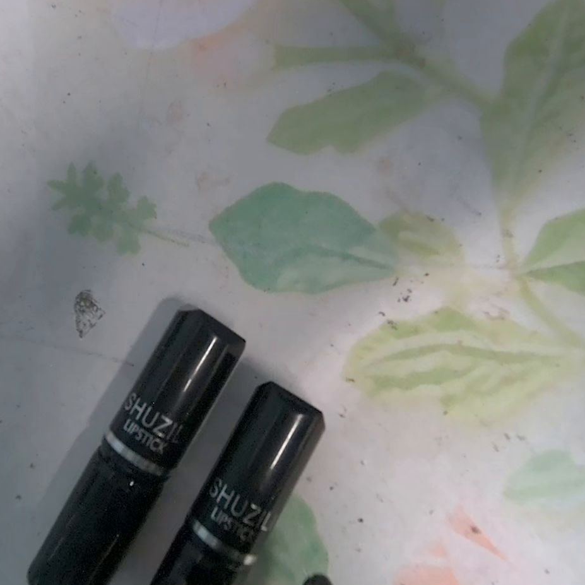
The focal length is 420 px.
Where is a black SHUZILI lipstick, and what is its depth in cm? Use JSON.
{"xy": [167, 404], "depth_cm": 10.6}
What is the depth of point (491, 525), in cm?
11.2
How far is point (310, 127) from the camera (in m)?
0.126
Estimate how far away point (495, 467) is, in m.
0.114
